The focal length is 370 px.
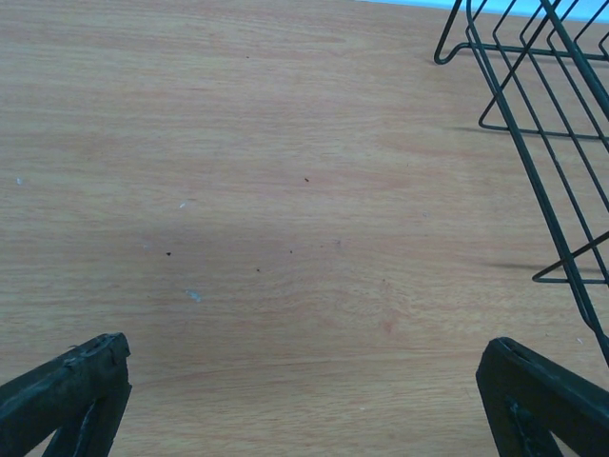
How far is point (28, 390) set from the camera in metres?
0.063

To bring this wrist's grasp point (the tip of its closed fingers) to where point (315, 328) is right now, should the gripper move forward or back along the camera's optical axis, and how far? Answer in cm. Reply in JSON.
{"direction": "forward", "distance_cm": 11.1}

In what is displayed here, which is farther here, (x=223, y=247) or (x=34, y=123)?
(x=34, y=123)

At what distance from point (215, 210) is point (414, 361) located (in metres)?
0.147

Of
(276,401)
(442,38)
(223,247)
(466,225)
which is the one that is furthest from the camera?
(442,38)

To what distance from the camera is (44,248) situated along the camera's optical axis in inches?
8.26

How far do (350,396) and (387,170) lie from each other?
15.3 cm

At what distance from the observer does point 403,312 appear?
217 millimetres

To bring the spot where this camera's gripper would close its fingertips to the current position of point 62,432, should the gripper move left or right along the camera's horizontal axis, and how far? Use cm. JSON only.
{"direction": "left", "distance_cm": 5.2}

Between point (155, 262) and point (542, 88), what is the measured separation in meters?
0.358

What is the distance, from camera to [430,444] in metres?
0.184

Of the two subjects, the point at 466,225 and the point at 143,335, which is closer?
the point at 143,335

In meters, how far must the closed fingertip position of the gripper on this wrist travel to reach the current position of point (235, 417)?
0.109

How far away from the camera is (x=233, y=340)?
7.79 inches

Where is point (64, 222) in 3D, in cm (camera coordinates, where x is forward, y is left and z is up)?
(22.0, 14.1, 0.2)

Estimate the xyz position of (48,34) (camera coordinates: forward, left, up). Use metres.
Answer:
(0.297, 0.204, 0.154)

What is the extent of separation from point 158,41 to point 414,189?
0.791 feet

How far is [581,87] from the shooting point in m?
0.342

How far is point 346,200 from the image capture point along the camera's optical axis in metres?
0.251

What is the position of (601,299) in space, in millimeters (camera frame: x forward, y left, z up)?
(234, -191, -47)

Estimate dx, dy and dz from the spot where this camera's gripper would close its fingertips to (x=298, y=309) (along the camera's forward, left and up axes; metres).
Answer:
(0.115, 0.002, -0.014)

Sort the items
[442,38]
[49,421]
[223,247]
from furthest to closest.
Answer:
[442,38]
[223,247]
[49,421]

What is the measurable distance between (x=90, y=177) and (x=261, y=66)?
16.0 cm

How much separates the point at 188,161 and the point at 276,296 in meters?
0.111

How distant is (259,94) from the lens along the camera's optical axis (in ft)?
0.954

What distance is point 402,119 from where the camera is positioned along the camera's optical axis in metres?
0.296

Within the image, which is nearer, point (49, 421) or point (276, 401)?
point (49, 421)
